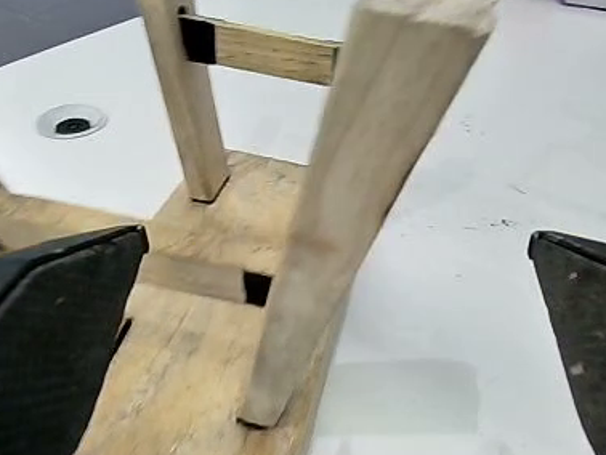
For the spot at pixel column 342, row 172 versus the flat wooden seat board near column 181, row 433, closer to the camera is the spot at pixel column 342, row 172.
The estimated depth of the spot at pixel column 406, row 338 from the camera is 0.293 m.
Looking at the spot at pixel column 164, row 446 and the spot at pixel column 598, row 415, the camera sits closer to the spot at pixel column 598, row 415.
The 3D distance between the flat wooden seat board near column 181, row 433 and the spot at pixel column 598, row 415 comes to 0.198 m.
